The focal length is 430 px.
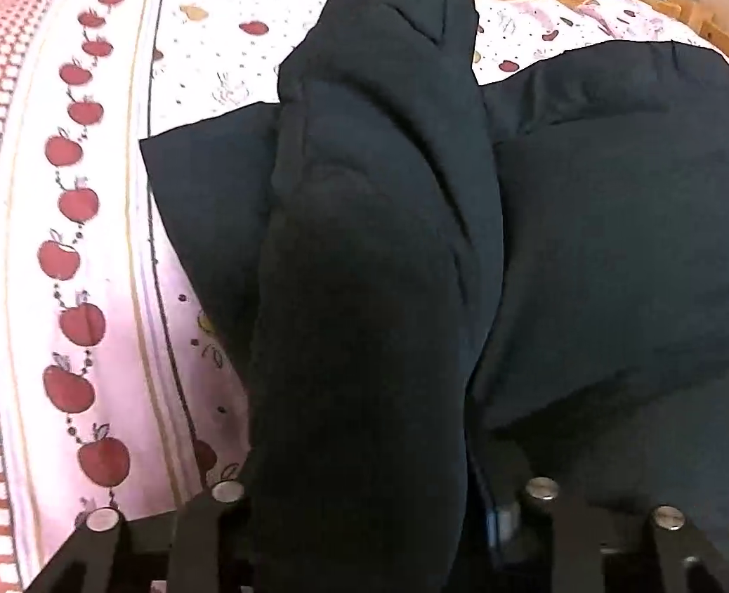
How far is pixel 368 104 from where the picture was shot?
0.120m

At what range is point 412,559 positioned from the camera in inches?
2.92

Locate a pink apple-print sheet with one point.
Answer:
(109, 231)

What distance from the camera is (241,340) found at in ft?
0.449

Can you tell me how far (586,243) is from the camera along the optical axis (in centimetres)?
13.7

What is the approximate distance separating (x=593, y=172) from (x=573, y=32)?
288 mm

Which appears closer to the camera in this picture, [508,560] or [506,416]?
[508,560]

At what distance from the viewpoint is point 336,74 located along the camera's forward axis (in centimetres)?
12.0

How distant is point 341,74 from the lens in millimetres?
120

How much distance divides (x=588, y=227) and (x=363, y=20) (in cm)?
10.7

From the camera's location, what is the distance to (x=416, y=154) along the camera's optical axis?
0.391ft

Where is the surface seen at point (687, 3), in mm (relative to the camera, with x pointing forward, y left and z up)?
(468, -562, 521)

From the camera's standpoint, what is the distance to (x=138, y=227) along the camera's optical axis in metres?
0.147

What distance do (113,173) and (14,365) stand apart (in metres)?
0.086

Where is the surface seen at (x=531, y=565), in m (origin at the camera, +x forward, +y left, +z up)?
(0.066, -0.031, -0.050)

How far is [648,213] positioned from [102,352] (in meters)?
0.200

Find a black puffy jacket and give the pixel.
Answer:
(706, 268)

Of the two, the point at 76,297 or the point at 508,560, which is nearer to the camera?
the point at 508,560

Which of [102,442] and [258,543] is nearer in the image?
[258,543]
